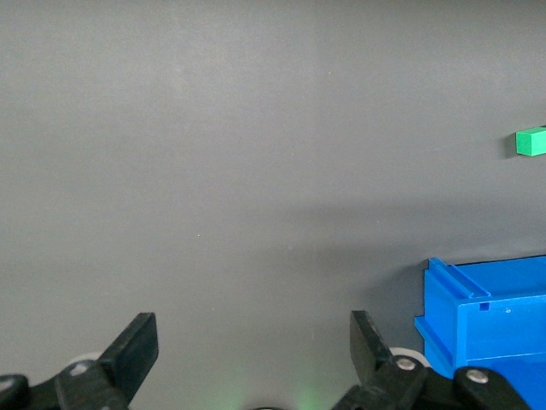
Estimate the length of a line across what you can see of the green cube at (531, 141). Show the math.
Actual size ~ 4.2 cm
Endpoints: (531, 128), (531, 155)
Size in the image = 155 - 128 = 27 px
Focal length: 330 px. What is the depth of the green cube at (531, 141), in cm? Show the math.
Distance from the camera = focal length * actual size / size in the image = 330 * 4.2 / 27 = 51.3 cm
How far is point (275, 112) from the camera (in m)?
0.519
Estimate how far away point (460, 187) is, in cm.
55.0
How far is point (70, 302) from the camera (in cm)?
60.4
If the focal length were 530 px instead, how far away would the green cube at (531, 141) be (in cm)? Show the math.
Distance from the camera = focal length * actual size / size in the image = 530 * 4.2 / 27 = 82.4 cm
